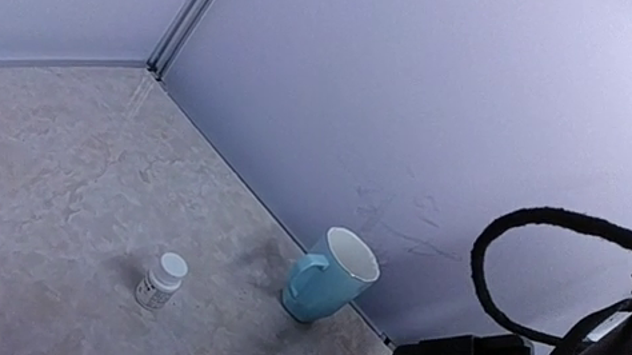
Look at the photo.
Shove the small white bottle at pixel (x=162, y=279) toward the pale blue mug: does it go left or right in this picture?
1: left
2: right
2
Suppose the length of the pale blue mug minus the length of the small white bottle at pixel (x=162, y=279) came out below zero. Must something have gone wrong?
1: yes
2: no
1
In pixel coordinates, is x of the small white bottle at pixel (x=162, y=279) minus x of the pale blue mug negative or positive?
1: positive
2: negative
2
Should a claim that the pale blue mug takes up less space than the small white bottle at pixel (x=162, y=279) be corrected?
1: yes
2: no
1
